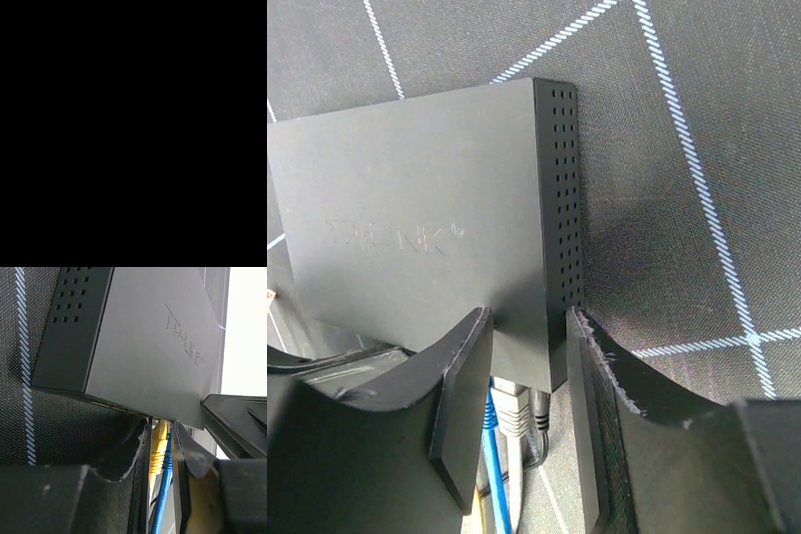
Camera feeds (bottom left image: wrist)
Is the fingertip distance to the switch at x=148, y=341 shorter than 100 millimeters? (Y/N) Y
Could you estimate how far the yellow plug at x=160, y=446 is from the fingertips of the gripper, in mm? 12 millimeters
